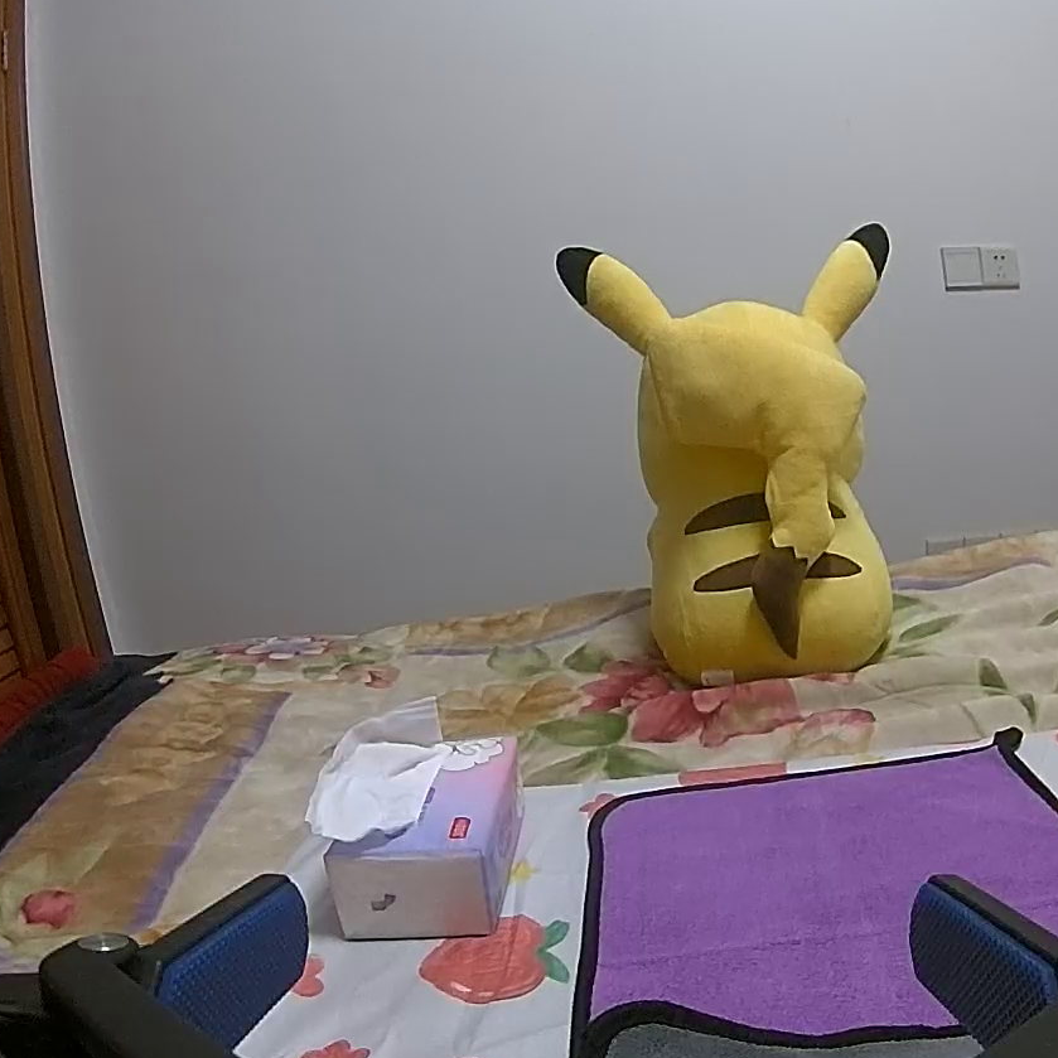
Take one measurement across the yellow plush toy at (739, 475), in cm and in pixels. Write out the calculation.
True size ~ 35.4 cm
Endpoints: (726, 303), (755, 679)
Apparent size = sqrt((755 - 726)**2 + (679 - 303)**2) = 377 px
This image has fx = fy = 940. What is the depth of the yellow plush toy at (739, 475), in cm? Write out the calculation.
Distance from the camera = focal length * true size / apparent size = 940 * 35.4 / 377 = 88.3 cm
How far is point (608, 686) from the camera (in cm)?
92.6
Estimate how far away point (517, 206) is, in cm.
165.7
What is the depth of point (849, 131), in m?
1.610
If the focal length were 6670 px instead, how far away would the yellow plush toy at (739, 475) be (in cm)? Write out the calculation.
Distance from the camera = focal length * true size / apparent size = 6670 * 35.4 / 377 = 626.3 cm
